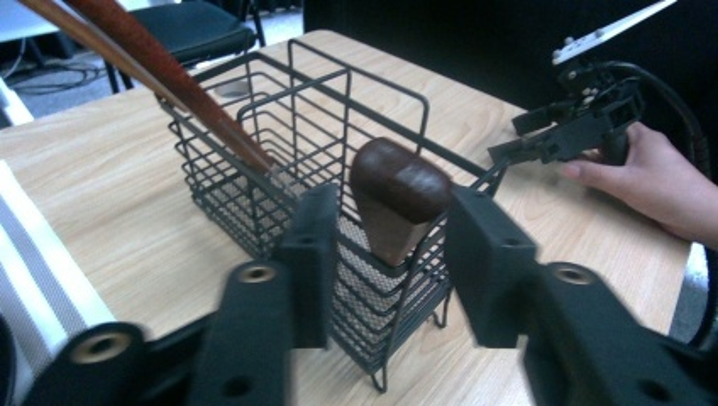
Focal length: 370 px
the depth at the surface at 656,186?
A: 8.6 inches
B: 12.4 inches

B

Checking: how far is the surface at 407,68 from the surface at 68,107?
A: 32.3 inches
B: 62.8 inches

B

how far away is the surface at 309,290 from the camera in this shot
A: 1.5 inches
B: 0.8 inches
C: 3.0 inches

C

